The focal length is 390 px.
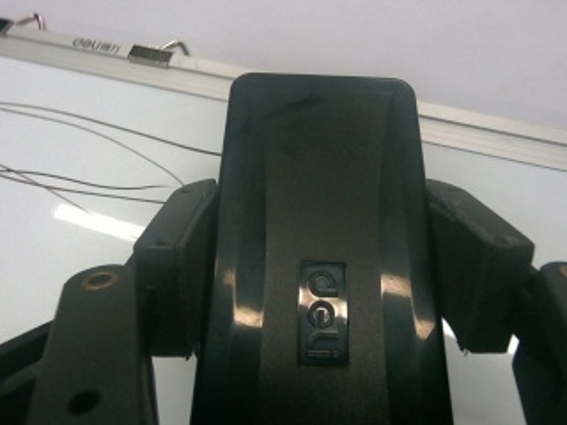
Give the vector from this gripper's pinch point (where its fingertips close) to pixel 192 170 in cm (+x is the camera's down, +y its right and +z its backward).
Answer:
(-2.2, -4.5, -3.4)

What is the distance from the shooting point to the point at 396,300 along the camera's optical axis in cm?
7.8

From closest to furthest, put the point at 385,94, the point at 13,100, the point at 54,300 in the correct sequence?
the point at 385,94 → the point at 54,300 → the point at 13,100

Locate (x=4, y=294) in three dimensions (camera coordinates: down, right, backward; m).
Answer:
(0.028, -0.095, -0.131)

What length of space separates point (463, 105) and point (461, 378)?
0.111m

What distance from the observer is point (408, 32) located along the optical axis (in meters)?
0.181

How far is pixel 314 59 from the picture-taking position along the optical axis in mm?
176

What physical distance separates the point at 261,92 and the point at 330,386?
7.0 cm

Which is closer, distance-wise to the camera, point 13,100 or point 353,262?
point 353,262

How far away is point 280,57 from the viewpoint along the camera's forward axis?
0.177 meters

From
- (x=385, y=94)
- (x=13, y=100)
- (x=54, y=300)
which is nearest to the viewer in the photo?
(x=385, y=94)

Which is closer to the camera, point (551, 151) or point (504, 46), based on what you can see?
point (551, 151)

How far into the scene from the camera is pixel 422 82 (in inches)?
6.67

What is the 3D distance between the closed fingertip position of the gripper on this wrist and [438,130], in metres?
0.072

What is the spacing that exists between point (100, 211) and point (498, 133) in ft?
0.499

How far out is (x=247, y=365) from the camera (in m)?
0.074

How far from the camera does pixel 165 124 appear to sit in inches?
6.06

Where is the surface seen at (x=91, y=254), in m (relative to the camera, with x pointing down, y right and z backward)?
(0.015, -0.067, -0.135)

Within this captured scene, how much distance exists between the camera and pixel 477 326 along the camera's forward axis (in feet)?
0.238

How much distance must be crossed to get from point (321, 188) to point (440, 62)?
12.4cm

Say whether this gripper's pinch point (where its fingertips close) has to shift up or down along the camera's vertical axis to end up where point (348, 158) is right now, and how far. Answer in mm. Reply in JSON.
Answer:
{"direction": "up", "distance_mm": 19}

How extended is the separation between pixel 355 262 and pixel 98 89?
0.138 m

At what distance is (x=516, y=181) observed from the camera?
0.457 feet

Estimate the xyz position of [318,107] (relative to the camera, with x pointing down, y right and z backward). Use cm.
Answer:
(-2.6, 0.9, -9.6)

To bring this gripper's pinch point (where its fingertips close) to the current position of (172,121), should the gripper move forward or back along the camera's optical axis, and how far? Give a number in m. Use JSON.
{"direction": "forward", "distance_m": 0.042}

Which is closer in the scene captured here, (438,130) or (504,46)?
(438,130)
